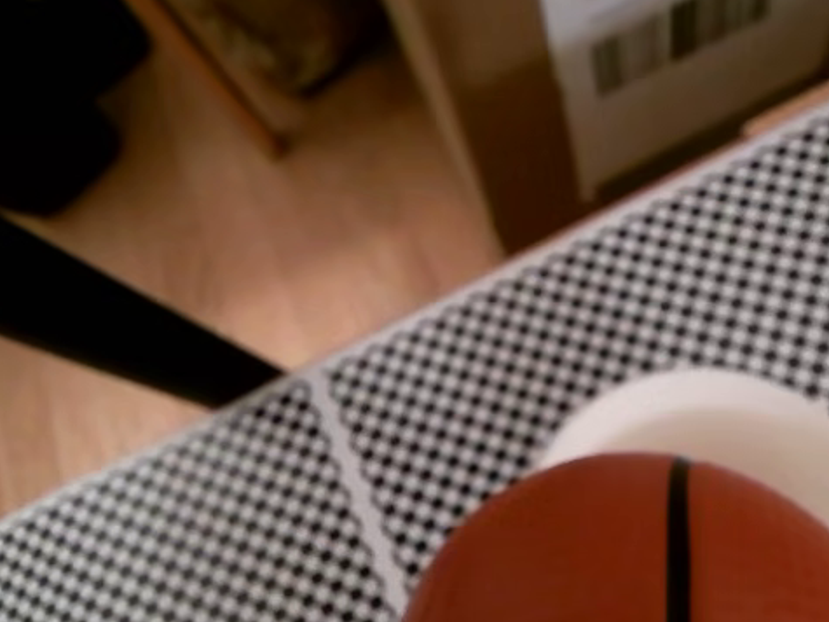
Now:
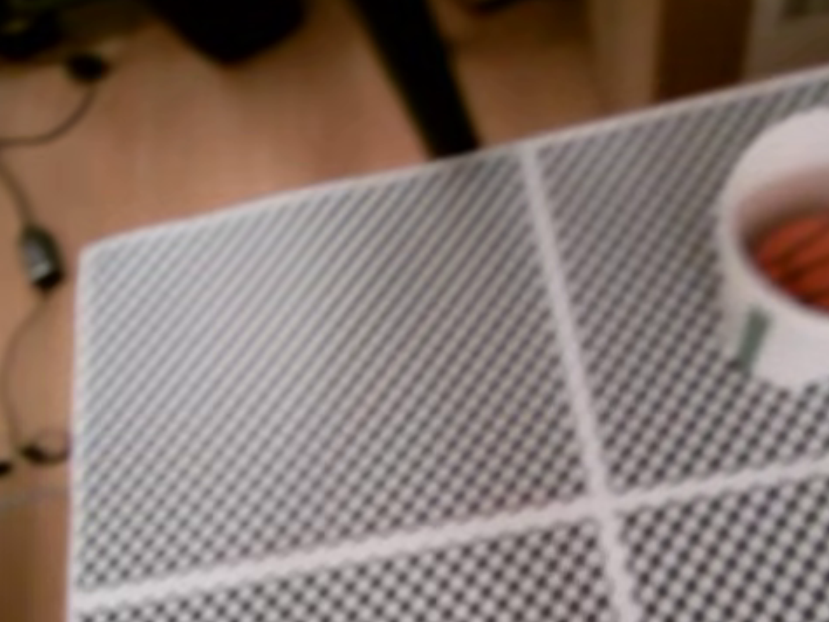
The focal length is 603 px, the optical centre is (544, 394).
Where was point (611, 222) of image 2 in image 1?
[436, 453]
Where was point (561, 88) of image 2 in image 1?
[412, 160]
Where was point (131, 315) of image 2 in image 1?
out of view
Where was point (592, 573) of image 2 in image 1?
out of view
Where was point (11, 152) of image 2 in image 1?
out of view
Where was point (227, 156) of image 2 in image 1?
hidden
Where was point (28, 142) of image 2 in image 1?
out of view
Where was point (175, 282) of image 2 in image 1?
out of view
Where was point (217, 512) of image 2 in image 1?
out of view
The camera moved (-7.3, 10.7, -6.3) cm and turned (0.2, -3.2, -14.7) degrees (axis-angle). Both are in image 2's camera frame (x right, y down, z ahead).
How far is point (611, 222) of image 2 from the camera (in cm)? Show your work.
In image 1: (436, 453)
Lens distortion: small
Without the rotation = (436, 453) rotated by (-0.2, 3.2, 14.7) degrees = (459, 430)
Disparity in y = 430 - 222 = 208 px
Pixels from centre = 430 - 394 = 36 px
Depth = (focal length × move down - pixels from centre × move ahead) / disparity = (603 × 10.7 - 36 × (-6.3)) / 208 = (6452.1 - (-226.8)) / 208 = 6678.9 / 208 = 32.1 cm
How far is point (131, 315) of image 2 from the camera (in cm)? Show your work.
In image 1: out of view, so can't triangulate
Estimated depth ≈ 34.6 cm
